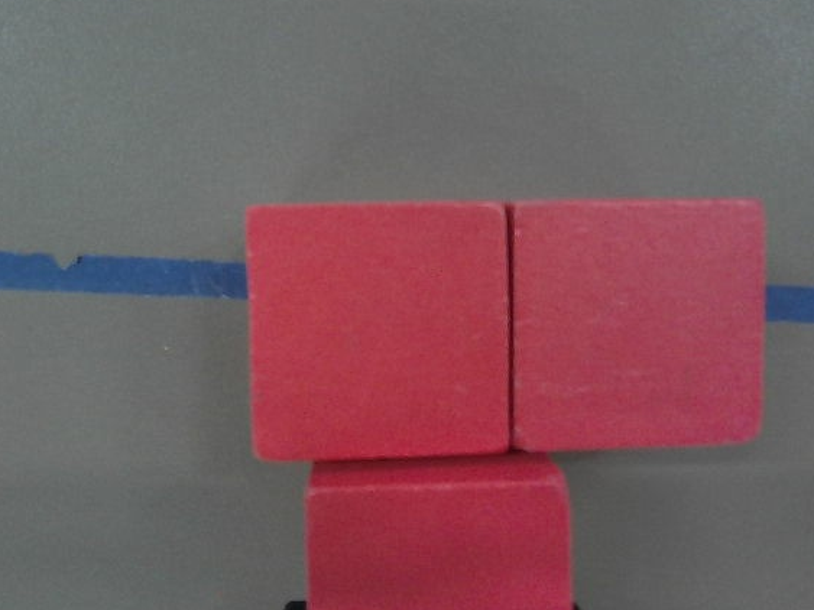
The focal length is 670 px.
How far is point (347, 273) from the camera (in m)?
0.131
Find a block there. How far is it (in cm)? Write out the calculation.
Position in the image: (450, 535)
Endpoints: (307, 534), (568, 534)
Apparent span = 568 - 307 = 261 px
True span ≈ 5.0 cm
Distance = focal length × true span / apparent span = 670 × 5.0 / 261 = 12.8 cm
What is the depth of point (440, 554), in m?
0.127
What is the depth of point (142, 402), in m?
0.178
